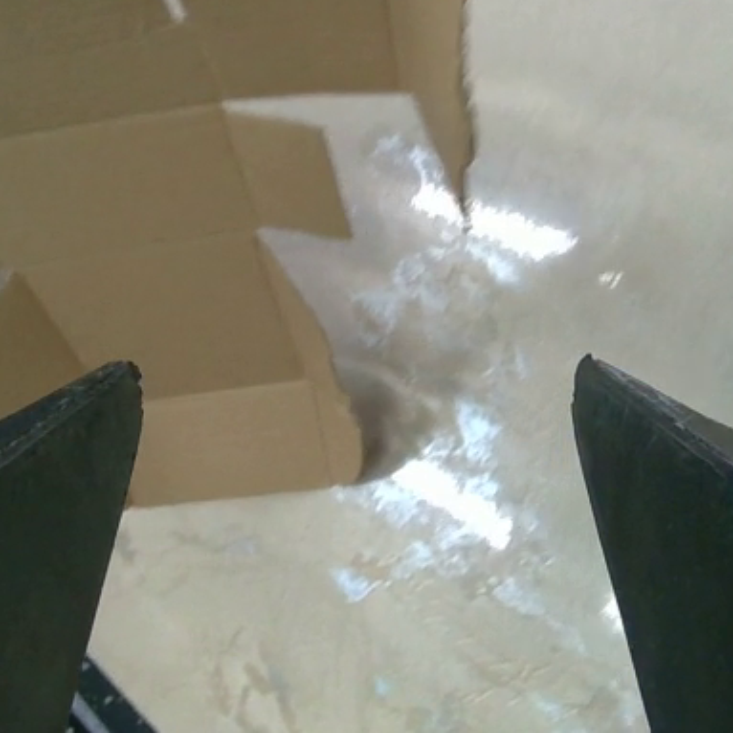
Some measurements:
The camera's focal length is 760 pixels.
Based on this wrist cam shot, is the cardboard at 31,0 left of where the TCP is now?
yes
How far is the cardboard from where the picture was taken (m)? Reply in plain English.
From where the picture was taken, the cardboard is about 0.208 m away.
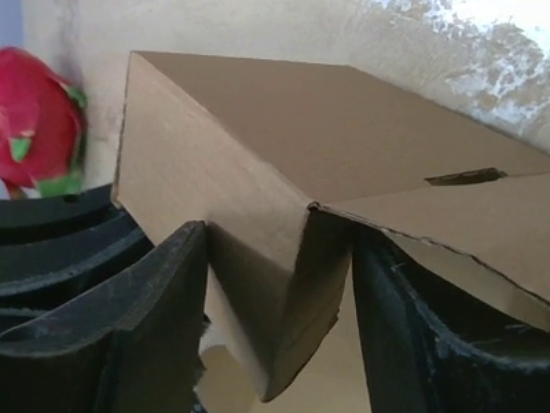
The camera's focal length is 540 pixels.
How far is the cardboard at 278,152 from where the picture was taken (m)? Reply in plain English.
From where the picture was taken, the cardboard at 278,152 is about 0.130 m away.
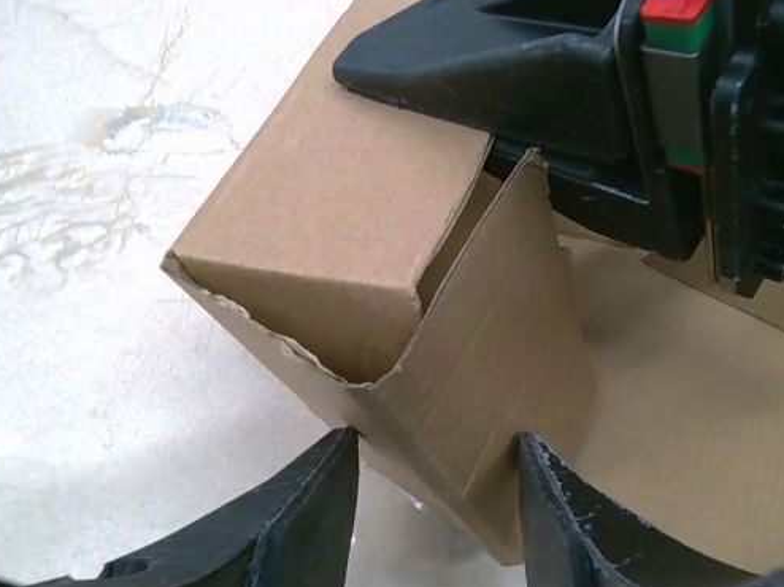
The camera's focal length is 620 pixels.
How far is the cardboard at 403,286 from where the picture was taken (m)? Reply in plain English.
From where the picture was taken, the cardboard at 403,286 is about 0.107 m away.
